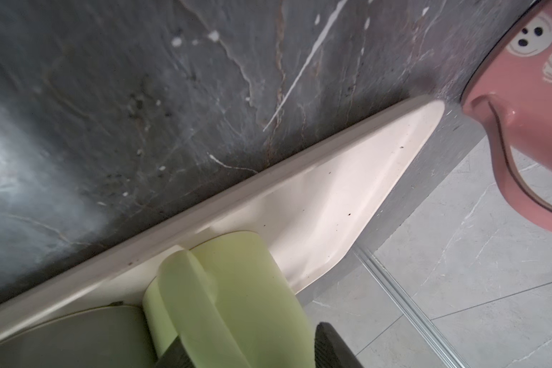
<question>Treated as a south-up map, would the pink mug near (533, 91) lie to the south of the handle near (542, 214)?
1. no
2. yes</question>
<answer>2.</answer>
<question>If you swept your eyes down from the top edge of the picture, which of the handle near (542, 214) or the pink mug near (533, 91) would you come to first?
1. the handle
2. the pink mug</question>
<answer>2.</answer>
